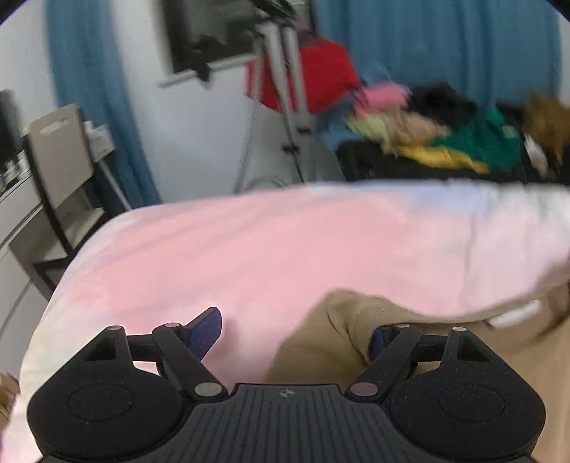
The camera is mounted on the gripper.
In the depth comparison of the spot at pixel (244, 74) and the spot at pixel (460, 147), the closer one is the spot at pixel (460, 147).
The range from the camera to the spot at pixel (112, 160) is 1184 millimetres.
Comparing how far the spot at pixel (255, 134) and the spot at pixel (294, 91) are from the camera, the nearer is the spot at pixel (294, 91).
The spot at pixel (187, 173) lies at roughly 1356 millimetres from the camera.
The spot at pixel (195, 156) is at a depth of 1289 millimetres.
